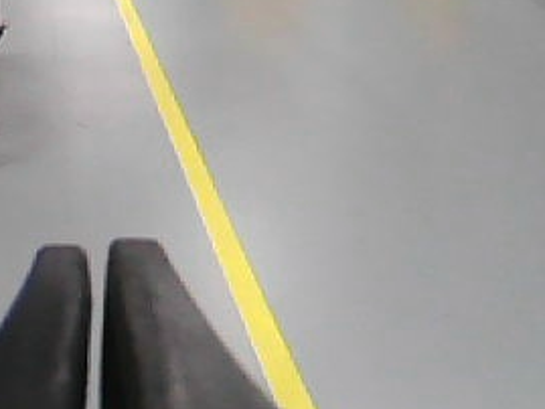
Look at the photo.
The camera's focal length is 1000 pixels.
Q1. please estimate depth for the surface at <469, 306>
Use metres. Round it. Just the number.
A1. 1.8

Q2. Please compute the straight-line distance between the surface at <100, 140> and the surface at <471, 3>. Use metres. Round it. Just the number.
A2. 1.6

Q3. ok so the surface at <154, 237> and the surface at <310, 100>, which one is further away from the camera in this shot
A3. surface at <310, 100>

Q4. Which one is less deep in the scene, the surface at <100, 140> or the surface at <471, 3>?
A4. surface at <100, 140>

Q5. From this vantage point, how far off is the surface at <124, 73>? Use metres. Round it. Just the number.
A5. 2.8

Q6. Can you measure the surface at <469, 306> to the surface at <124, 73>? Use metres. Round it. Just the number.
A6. 1.3

